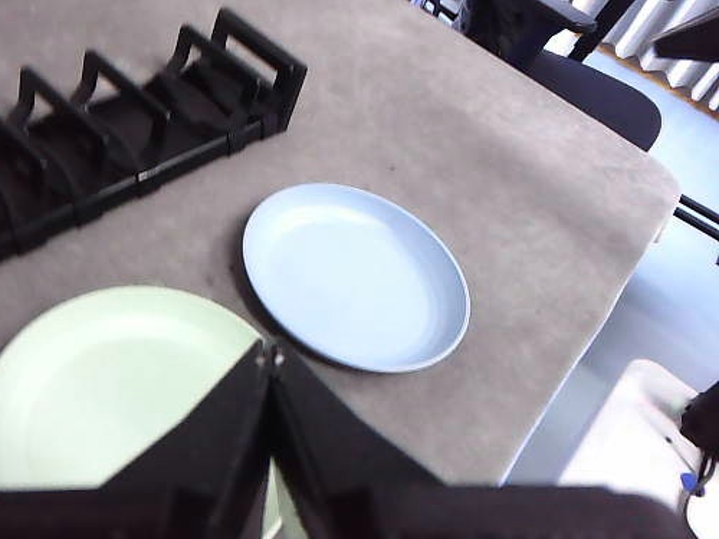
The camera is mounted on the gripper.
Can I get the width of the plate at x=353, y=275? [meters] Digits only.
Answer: 0.200
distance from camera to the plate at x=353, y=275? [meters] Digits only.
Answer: 0.567
